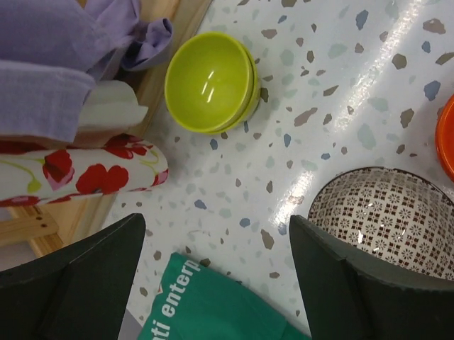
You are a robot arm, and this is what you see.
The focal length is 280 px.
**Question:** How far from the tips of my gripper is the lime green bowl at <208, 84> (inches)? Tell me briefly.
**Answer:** Approximately 9.4 inches.

